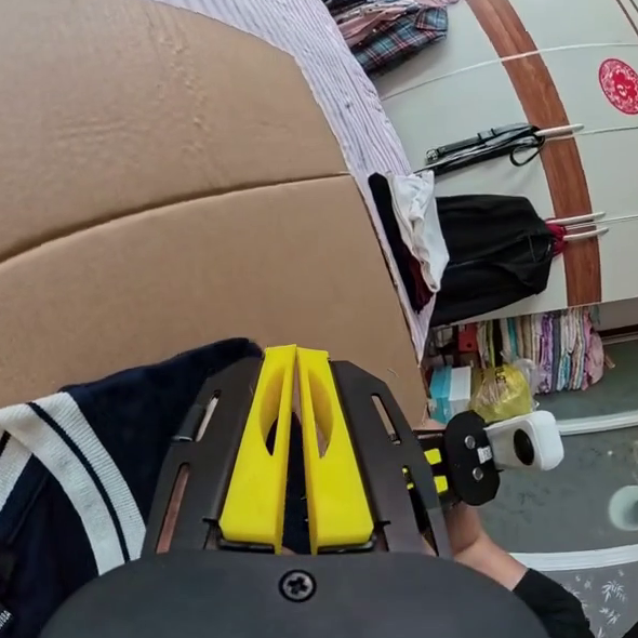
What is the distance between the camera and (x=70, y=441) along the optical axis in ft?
0.440

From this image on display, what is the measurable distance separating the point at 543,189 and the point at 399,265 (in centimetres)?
176.2

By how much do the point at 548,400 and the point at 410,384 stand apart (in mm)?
2652

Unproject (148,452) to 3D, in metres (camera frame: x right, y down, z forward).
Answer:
(-0.119, 0.092, 0.177)

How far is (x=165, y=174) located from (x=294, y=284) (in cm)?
20.5

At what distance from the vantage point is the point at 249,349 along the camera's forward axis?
275 mm

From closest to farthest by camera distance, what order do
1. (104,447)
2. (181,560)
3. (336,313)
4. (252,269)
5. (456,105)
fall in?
1. (181,560)
2. (104,447)
3. (252,269)
4. (336,313)
5. (456,105)

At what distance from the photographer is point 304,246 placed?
0.431 metres

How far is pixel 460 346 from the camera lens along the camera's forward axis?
279.8 cm

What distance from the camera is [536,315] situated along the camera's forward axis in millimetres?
2221

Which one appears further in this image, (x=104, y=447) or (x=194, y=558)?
(x=104, y=447)

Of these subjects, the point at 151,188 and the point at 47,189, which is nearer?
the point at 47,189

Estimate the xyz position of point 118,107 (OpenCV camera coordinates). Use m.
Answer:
(-0.178, -0.203, 0.205)

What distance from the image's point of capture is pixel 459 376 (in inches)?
104.56

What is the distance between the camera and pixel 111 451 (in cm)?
15.5

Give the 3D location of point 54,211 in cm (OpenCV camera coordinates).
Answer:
(-18.5, -8.3, 15.8)

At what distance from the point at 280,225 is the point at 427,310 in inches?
32.70

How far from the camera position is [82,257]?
175 millimetres

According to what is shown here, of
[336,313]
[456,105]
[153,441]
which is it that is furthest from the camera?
[456,105]

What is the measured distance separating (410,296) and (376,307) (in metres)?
0.318

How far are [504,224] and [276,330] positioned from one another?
83.13 inches

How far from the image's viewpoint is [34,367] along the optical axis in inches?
5.30

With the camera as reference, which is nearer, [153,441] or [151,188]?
[153,441]
